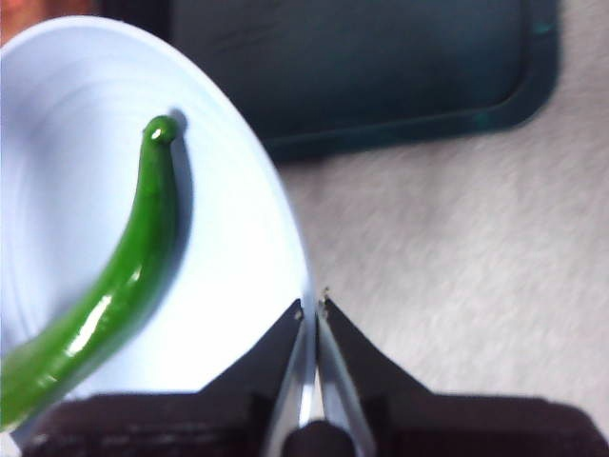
The spot at pixel (590,161) or the spot at pixel (193,34): which one is farther away from the camera?
the spot at pixel (193,34)

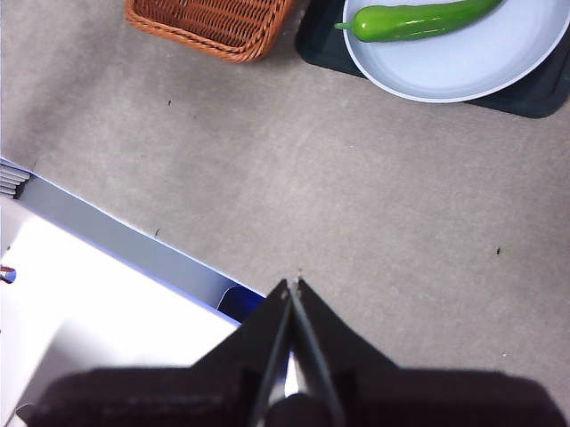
The spot at pixel (125,296) or the spot at pixel (475,161): which one is farther away from the camera?
the spot at pixel (125,296)

